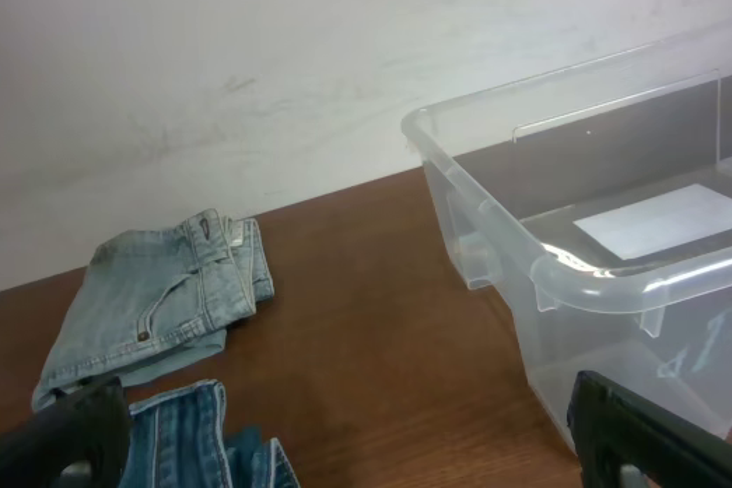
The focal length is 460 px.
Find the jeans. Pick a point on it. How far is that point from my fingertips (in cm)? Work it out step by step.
Where the fingertips would meet: pixel (348, 398), depth ~ 9.5 cm
Jeans: pixel (178, 280), depth ~ 47.1 cm
Ahead = object depth - fingertip depth = 47.1 - 9.5 = 37.6 cm
Right of the fingertips ~ -18.0 cm
Down from the fingertips ~ 1.1 cm
Total distance = sqrt(ahead**2 + right**2 + down**2) = sqrt(37.6**2 + (-18.0)**2 + 1.1**2) = 41.7 cm
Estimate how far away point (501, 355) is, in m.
0.316
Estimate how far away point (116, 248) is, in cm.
53.9
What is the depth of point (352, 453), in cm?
28.1
